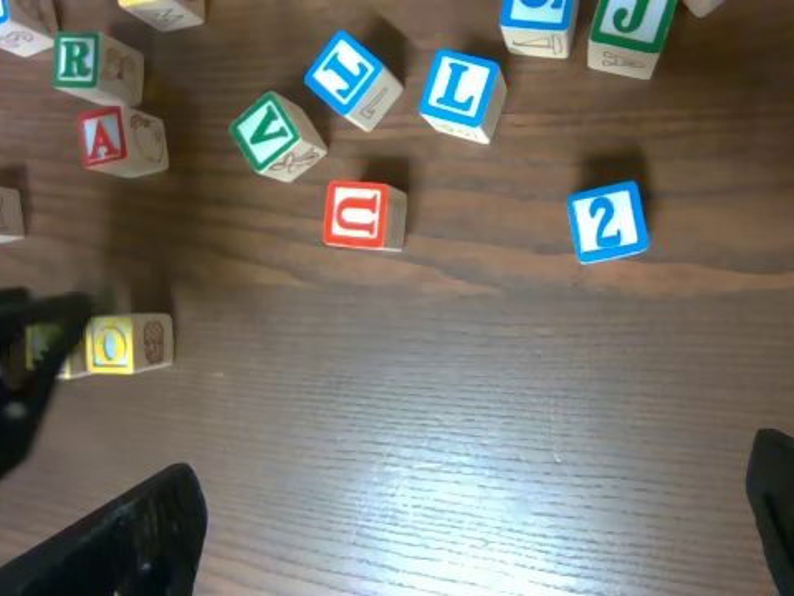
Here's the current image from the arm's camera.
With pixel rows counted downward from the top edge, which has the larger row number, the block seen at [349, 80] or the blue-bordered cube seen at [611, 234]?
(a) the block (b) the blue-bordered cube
(b) the blue-bordered cube
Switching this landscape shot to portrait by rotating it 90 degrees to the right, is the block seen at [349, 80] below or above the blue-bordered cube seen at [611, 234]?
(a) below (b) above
(b) above
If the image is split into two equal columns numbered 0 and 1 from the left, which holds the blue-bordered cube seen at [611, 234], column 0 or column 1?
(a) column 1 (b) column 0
(a) column 1
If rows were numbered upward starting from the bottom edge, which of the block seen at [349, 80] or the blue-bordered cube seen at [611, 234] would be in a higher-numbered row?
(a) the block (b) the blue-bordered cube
(a) the block
